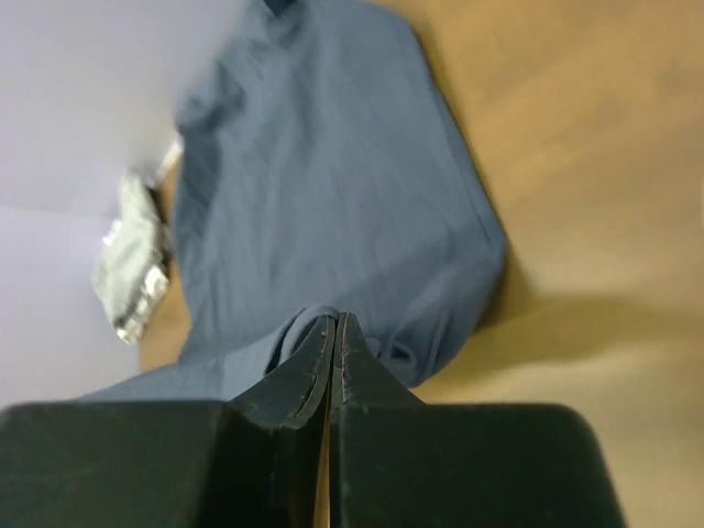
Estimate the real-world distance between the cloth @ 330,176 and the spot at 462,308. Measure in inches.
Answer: 7.6 inches
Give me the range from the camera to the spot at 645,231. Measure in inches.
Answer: 8.0 inches
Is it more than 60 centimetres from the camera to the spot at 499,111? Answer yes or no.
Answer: no
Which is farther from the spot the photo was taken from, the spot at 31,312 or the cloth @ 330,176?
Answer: the spot at 31,312
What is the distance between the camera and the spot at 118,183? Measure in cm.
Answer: 83.1 centimetres
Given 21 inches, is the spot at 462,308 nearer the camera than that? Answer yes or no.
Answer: yes
